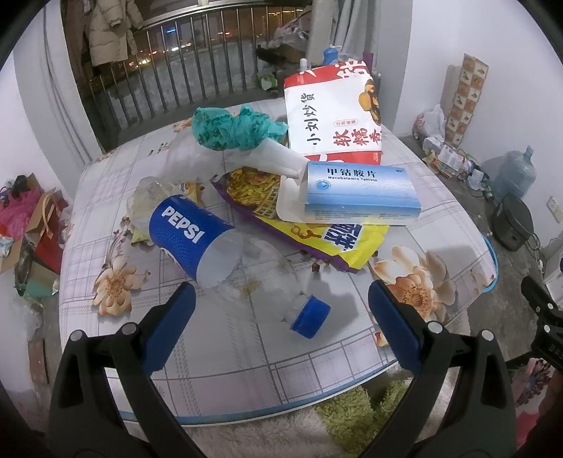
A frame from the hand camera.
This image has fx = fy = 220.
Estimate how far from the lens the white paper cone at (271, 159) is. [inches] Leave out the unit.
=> 10.4
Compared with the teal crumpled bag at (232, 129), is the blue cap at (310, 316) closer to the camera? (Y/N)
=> Y
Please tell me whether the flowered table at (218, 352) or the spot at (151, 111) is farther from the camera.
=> spot at (151, 111)
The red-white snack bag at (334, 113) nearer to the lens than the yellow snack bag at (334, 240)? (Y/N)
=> N
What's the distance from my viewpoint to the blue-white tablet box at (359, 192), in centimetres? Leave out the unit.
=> 22.5
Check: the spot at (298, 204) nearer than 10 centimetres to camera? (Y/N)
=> N
